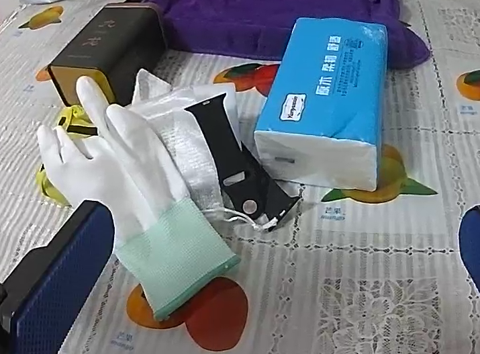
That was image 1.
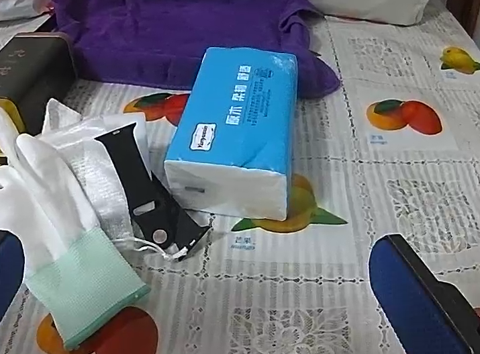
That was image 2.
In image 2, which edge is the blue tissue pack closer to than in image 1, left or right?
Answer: left
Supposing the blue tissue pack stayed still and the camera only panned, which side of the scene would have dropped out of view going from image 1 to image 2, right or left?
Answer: left
